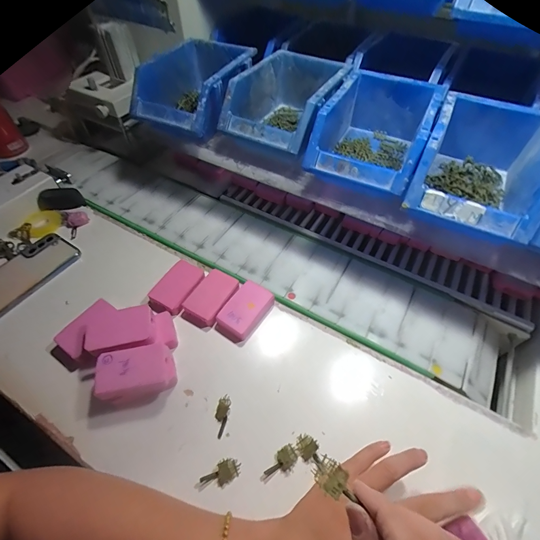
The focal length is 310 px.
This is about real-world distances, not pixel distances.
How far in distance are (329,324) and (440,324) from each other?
142 mm

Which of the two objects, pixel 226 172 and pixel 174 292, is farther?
pixel 226 172

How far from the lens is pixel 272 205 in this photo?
1.758 feet

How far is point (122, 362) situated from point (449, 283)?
1.424ft

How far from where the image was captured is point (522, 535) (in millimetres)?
256

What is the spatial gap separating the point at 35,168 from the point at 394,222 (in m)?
0.64

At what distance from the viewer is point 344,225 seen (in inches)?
19.76

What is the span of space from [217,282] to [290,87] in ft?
1.13

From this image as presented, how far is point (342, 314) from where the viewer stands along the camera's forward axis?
1.315ft

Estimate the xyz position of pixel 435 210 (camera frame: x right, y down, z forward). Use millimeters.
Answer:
(172, -62, 323)

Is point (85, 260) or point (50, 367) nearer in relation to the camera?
point (50, 367)

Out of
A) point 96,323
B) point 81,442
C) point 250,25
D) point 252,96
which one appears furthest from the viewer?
point 250,25

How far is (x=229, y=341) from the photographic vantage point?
38.5 centimetres

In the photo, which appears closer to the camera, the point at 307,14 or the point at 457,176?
the point at 457,176

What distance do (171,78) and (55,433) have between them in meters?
0.51

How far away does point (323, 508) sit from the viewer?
235mm

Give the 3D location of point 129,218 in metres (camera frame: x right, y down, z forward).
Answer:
(-0.237, -0.087, 0.522)

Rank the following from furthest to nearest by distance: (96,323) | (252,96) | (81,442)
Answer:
1. (252,96)
2. (96,323)
3. (81,442)

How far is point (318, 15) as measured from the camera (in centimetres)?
54.6

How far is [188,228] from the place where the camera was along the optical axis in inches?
19.33

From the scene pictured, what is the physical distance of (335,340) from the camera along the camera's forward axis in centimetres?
76.6

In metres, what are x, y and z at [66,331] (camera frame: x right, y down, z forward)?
(-0.247, 0.074, 0.375)

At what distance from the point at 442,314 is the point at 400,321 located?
0.06 metres
